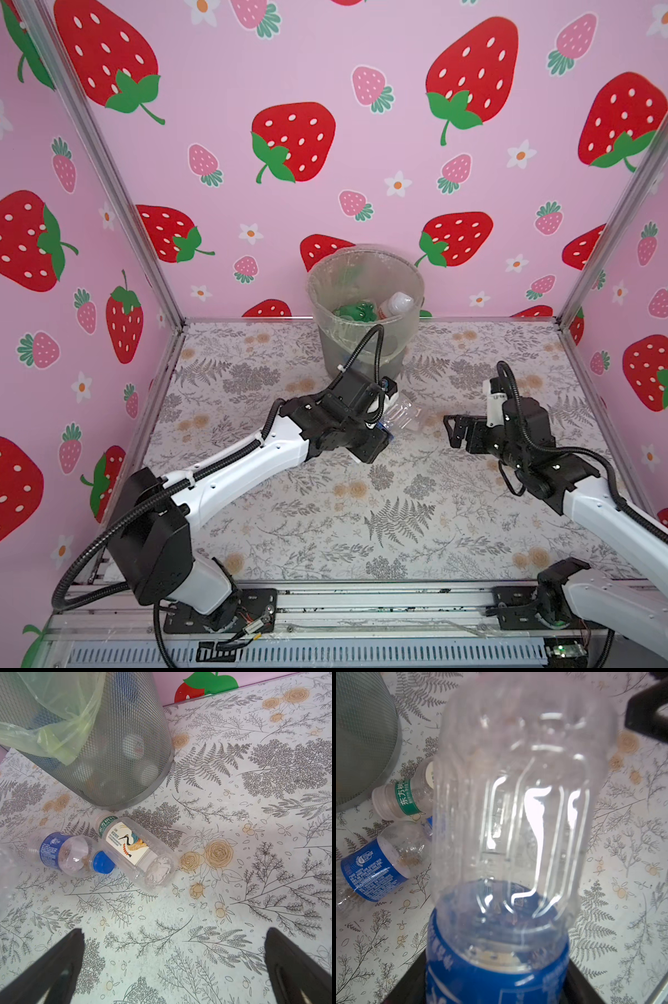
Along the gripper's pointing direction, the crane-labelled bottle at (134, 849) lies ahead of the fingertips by 129 mm.
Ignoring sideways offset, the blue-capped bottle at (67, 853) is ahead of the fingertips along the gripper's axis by 175 mm.
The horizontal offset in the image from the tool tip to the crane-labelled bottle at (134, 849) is 46 mm left.
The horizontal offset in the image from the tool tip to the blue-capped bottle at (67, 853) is 156 mm left.
